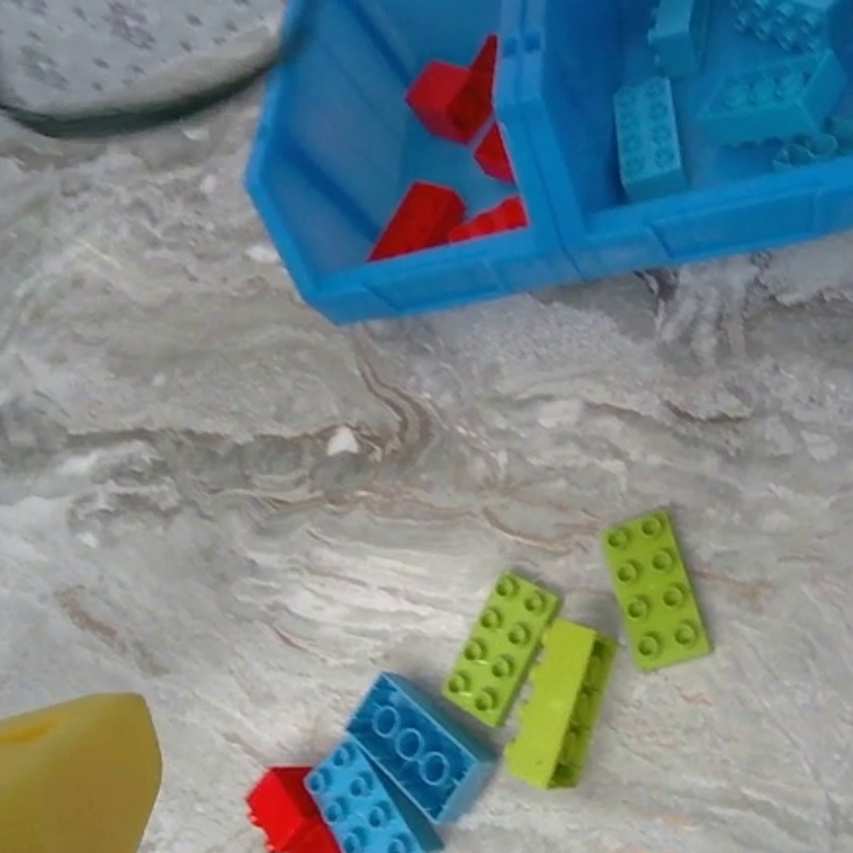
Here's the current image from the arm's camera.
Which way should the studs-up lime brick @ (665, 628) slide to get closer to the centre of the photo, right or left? left
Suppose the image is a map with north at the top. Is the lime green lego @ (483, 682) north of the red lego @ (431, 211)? no
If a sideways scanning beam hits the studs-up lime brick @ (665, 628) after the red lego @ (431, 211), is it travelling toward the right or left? right
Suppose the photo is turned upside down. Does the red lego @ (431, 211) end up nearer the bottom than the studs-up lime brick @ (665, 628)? yes
